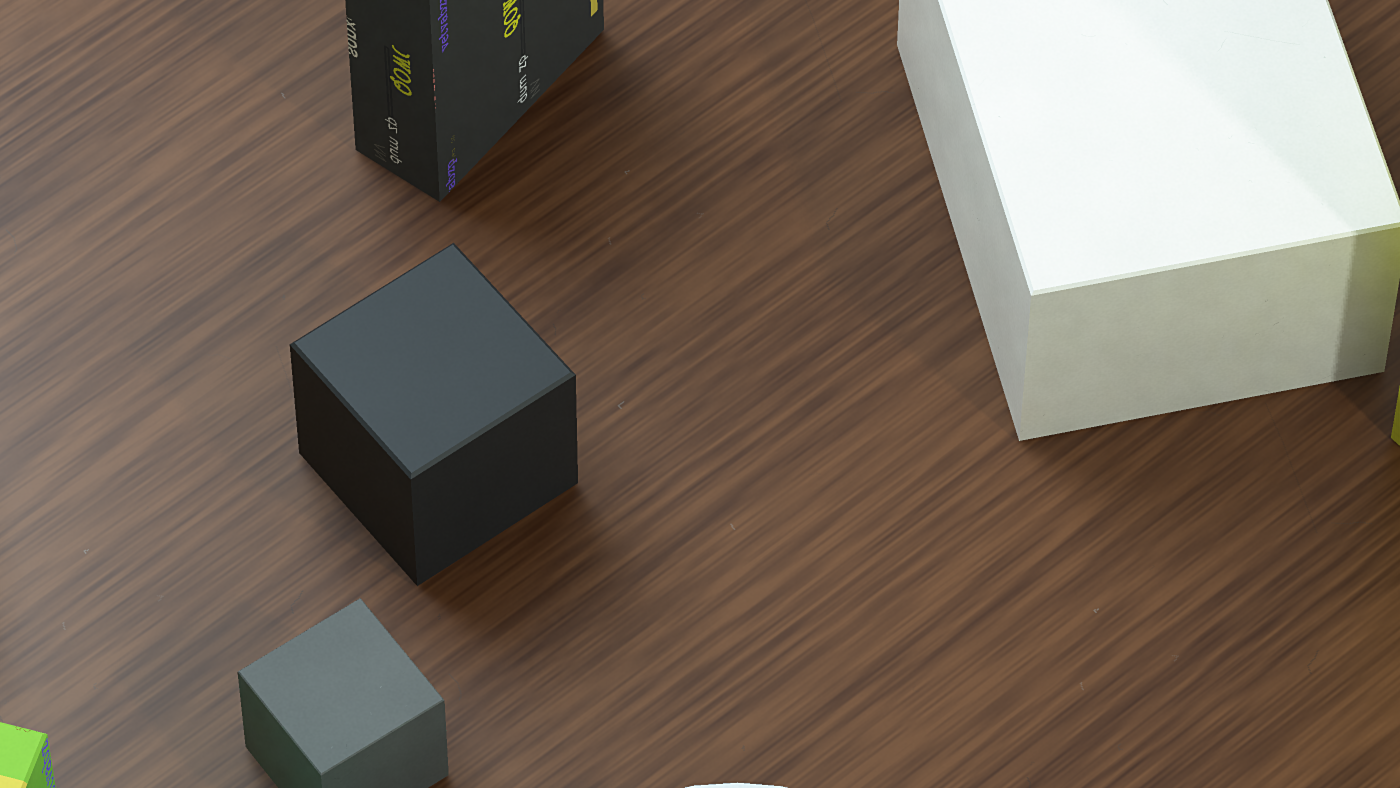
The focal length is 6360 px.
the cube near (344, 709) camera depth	5 ft
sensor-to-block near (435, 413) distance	5 ft
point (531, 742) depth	5 ft
